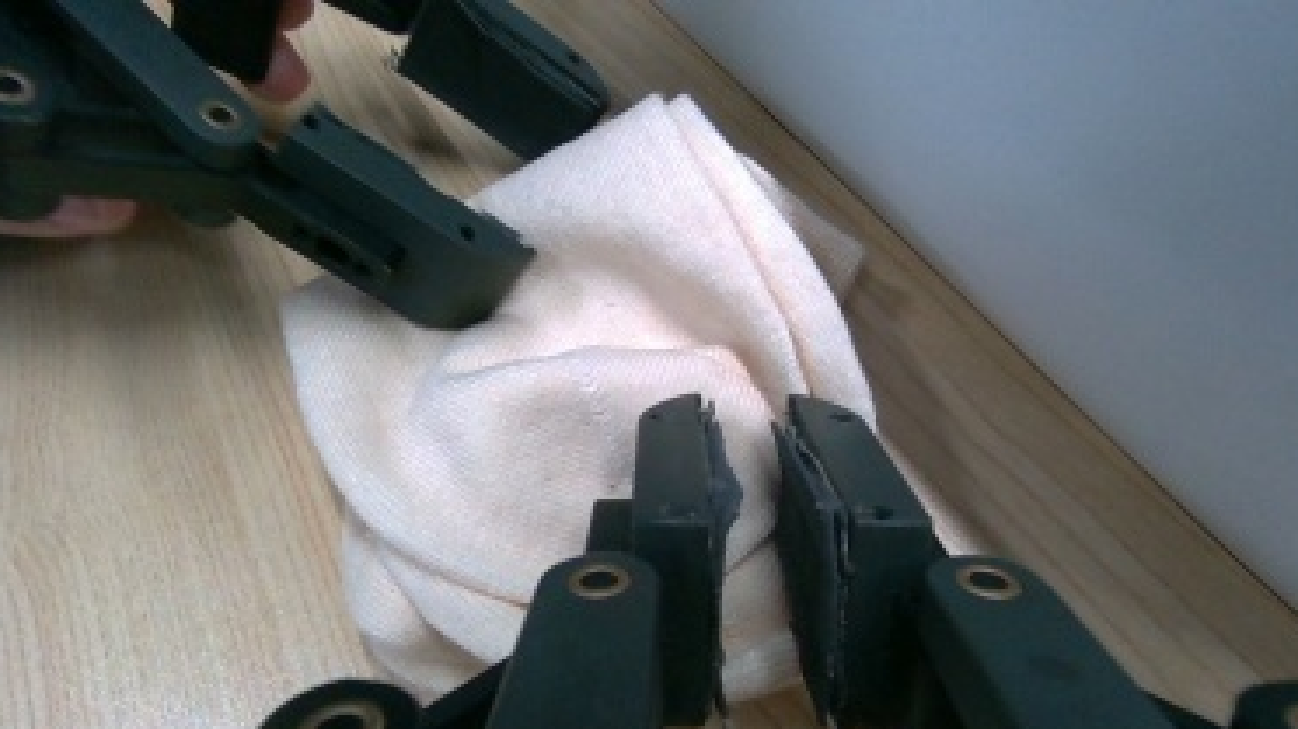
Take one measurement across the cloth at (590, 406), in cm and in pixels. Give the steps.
True span: about 8.1 cm
Endpoints: (308, 426), (865, 387)
Span in pixels = sqrt((865 - 308)^2 + (426 - 387)^2) = 558 px
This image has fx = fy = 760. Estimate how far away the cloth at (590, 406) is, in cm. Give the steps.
Depth = focal length * true span / span in pixels = 760 * 8.1 / 558 = 11.0 cm
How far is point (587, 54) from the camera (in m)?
0.19
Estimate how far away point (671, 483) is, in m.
0.08
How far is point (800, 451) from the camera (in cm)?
8.5
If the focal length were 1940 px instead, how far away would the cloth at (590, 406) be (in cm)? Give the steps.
Depth = focal length * true span / span in pixels = 1940 * 8.1 / 558 = 28.2 cm
